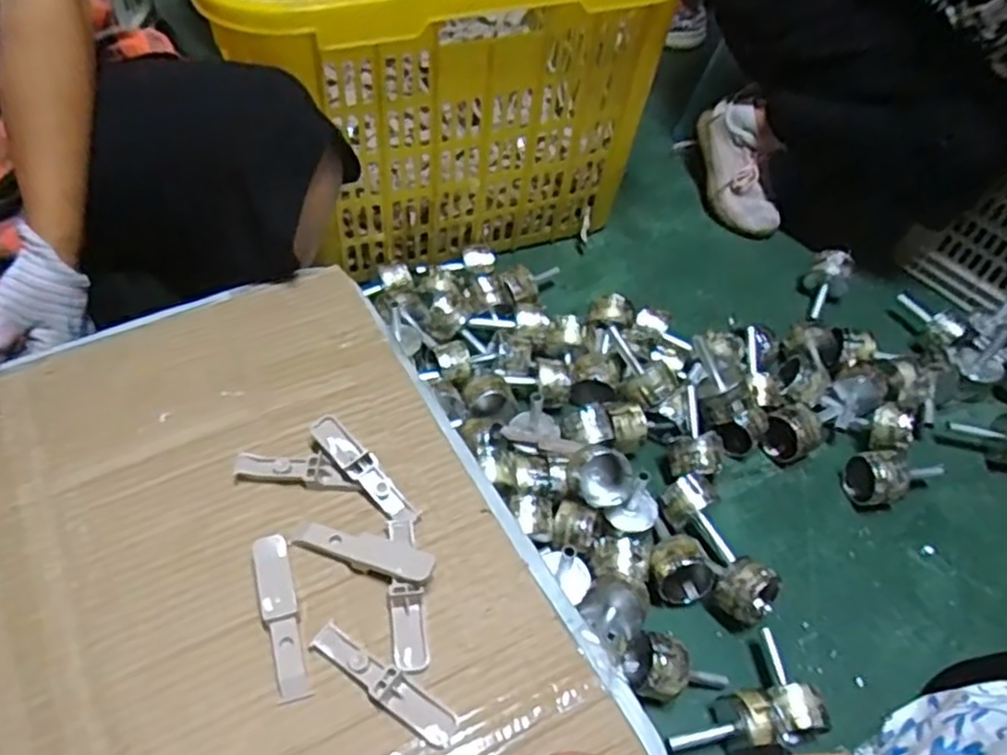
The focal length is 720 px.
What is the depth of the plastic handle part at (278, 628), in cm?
43.3
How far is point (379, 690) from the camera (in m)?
0.413
